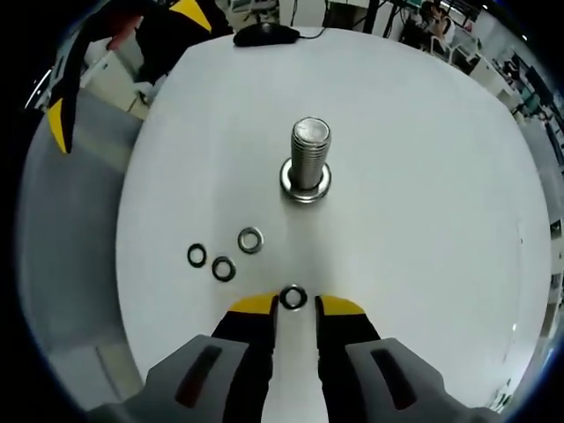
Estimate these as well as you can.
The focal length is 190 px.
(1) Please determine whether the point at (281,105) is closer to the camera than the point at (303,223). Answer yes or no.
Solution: No
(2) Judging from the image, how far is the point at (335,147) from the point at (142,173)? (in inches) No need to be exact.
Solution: 8 inches
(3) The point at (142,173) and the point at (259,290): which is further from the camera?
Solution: The point at (142,173)
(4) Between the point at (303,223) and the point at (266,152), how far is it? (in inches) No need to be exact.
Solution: 3 inches
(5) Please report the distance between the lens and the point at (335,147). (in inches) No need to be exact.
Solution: 6 inches
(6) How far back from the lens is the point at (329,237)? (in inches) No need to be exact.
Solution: 5 inches
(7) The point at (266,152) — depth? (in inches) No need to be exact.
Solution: 6 inches
